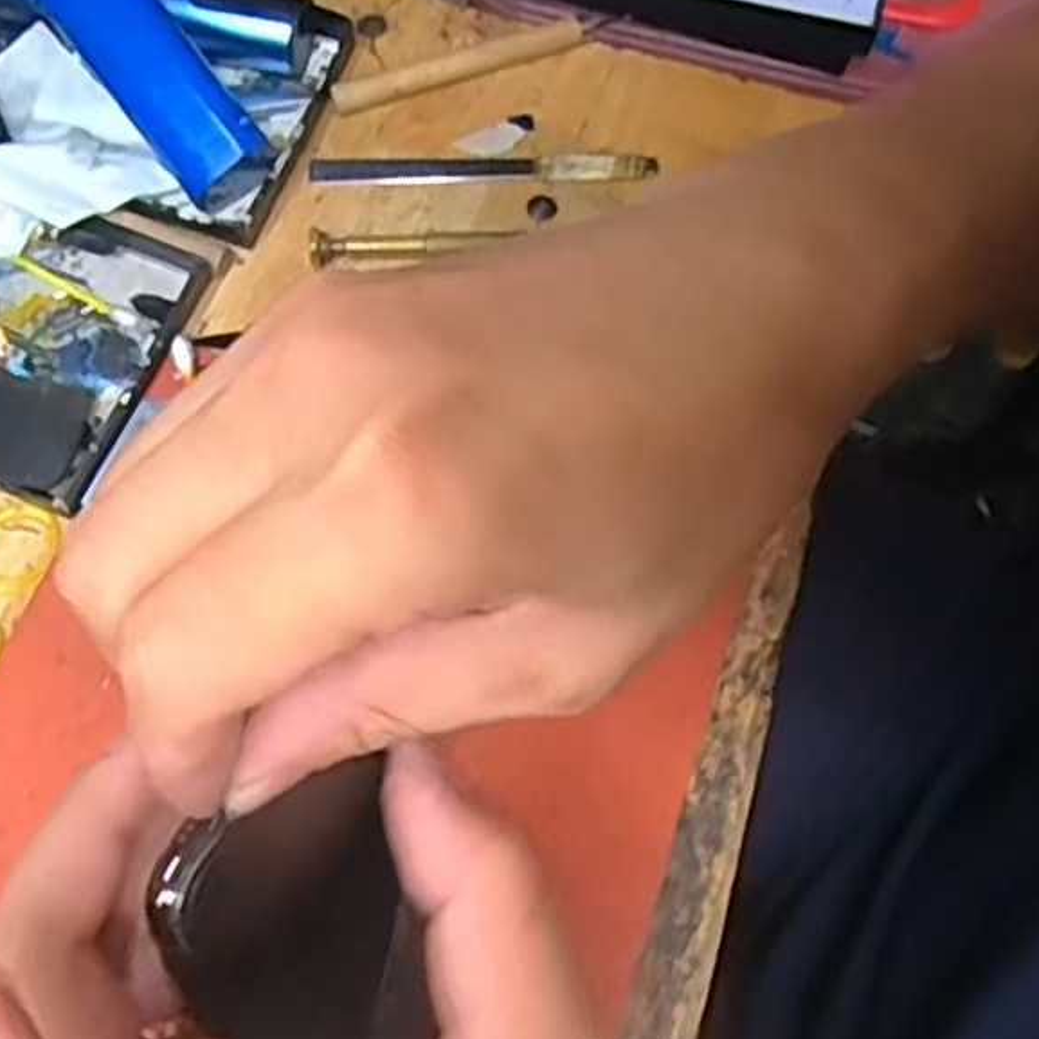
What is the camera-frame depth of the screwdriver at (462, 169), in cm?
43.5
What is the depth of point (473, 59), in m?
0.447
